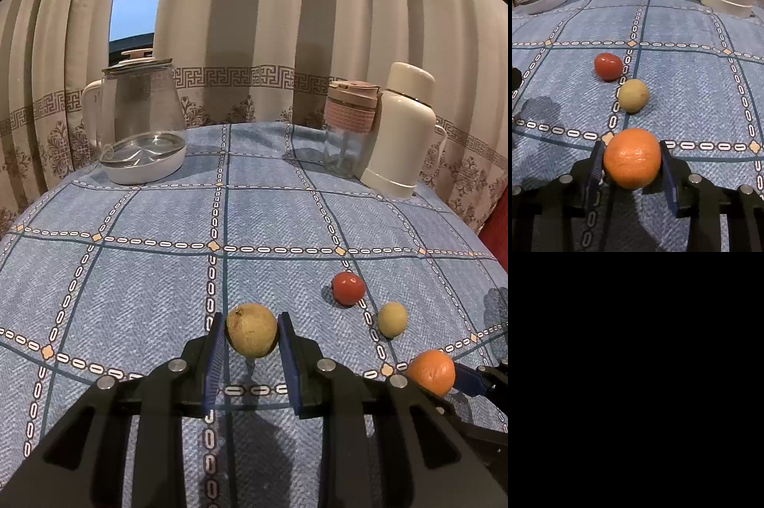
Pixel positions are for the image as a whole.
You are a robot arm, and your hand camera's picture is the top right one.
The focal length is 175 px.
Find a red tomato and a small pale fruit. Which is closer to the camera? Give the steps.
Red tomato: pixel (608, 66), depth ~ 16.4 cm
Small pale fruit: pixel (633, 96), depth ~ 13.9 cm
Comparison: 13.9 < 16.4
Answer: small pale fruit
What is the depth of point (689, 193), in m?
0.068
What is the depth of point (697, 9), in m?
0.271
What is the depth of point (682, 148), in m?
0.127
